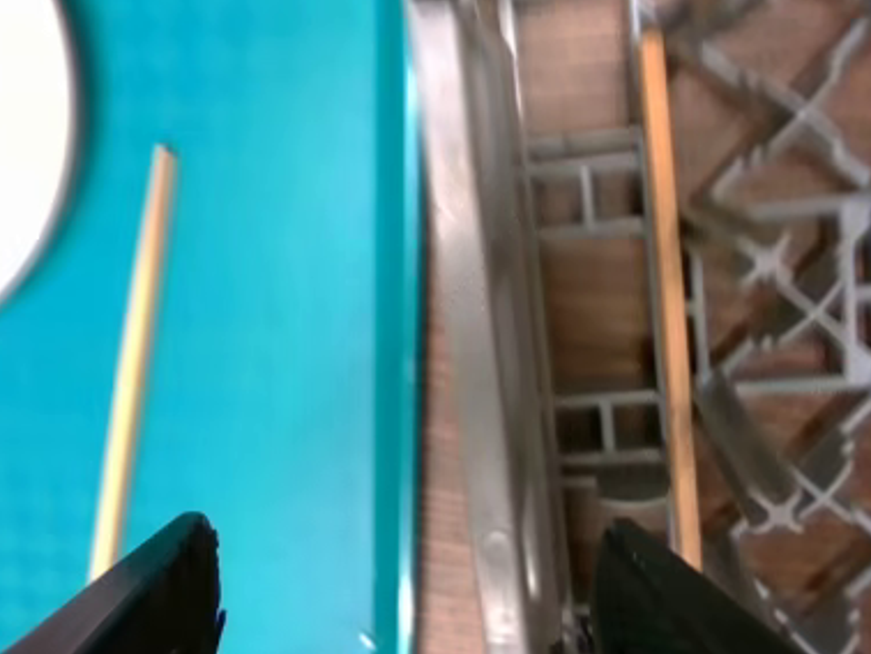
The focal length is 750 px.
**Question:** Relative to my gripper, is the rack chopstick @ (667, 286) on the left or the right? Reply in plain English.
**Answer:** Aligning the TCP with the rack chopstick @ (667, 286) requires a shift to the right.

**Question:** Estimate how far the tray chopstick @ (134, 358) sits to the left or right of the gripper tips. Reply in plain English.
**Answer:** The side-to-side move that centers the gripper on the tray chopstick @ (134, 358) is 97 mm left.

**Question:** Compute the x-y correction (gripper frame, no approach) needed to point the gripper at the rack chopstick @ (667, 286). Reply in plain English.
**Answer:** The sideways and vertical offset from the gripper's axis to the rack chopstick @ (667, 286) is 78 mm right and 22 mm down.

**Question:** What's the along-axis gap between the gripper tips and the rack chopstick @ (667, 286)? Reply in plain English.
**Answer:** Measured along the approach axis, the fingertips are short of the rack chopstick @ (667, 286) by 130 mm.

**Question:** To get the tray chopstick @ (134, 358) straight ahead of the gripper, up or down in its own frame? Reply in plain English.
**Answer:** In the gripper's own frame, pointing straight at the tray chopstick @ (134, 358) requires the gripper to move down.

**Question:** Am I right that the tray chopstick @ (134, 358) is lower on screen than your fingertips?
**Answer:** No.

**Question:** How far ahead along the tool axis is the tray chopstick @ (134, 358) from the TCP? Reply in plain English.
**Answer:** The along-axis distance from the fingertips to the tray chopstick @ (134, 358) works out to 162 mm.

